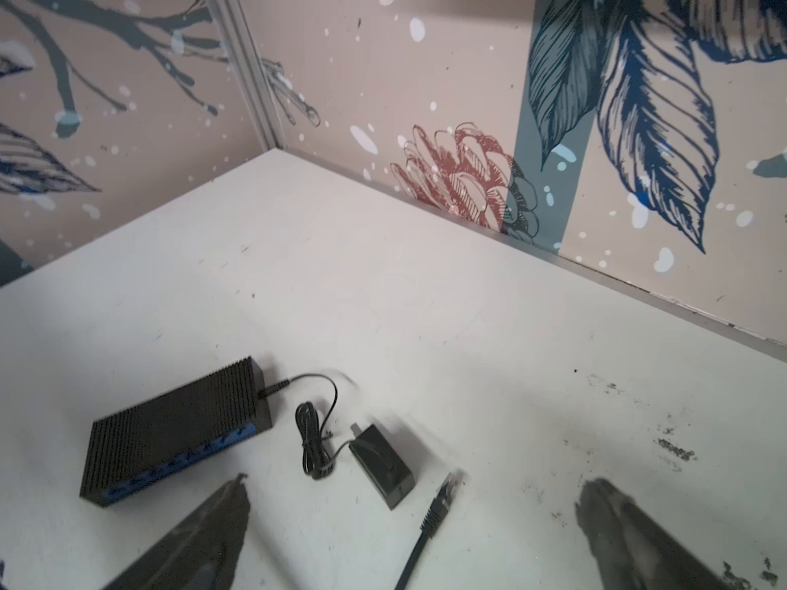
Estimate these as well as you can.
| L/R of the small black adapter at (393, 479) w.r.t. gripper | left |
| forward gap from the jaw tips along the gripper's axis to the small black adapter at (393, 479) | 10.6 centimetres |
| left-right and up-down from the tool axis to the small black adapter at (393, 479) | 1.5 centimetres left, 13.4 centimetres down |
